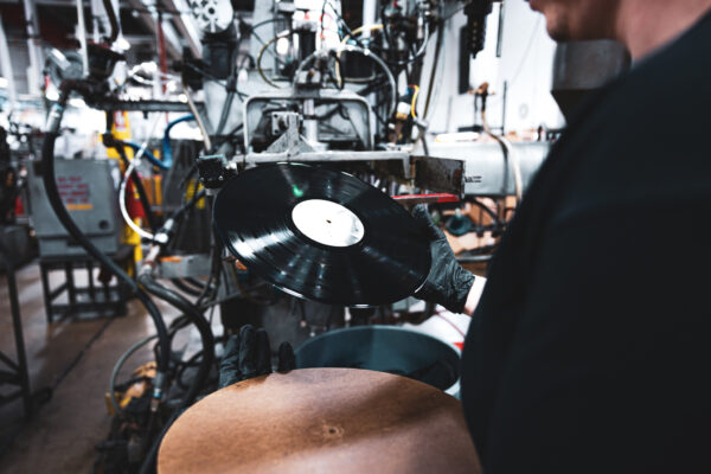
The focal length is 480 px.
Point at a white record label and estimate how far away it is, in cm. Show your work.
Pixel: (327, 223)
Edge pixels: (292, 210), (363, 235)
Span in the image = sqrt((363 - 292)**2 + (235 - 210)**2) = 75 px
Physical span ~ 10.0 cm
Depth = focal length * physical span / span in the image = 480 * 10.0 / 75 = 64.0 cm
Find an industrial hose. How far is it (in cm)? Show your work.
Pixel: (87, 244)
Edge pixels: (49, 116), (162, 394)
Span in the image = sqrt((162 - 49)**2 + (394 - 116)**2) = 300 px
Physical span ~ 62.6 cm
Depth = focal length * physical span / span in the image = 480 * 62.6 / 300 = 100.2 cm
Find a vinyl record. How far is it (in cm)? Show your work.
Pixel: (322, 235)
Edge pixels: (216, 199), (427, 270)
Span in the image = sqrt((427 - 216)**2 + (270 - 199)**2) = 223 px
Physical span ~ 28.2 cm
Depth = focal length * physical span / span in the image = 480 * 28.2 / 223 = 60.7 cm
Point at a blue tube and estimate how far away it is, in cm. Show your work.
Pixel: (167, 141)
Edge pixels: (161, 167), (184, 115)
Span in the image = sqrt((184 - 161)**2 + (167 - 115)**2) = 57 px
Physical span ~ 14.4 cm
Depth = focal length * physical span / span in the image = 480 * 14.4 / 57 = 121.3 cm
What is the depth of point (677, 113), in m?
0.273
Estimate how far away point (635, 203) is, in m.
0.269
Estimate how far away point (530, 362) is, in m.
0.293
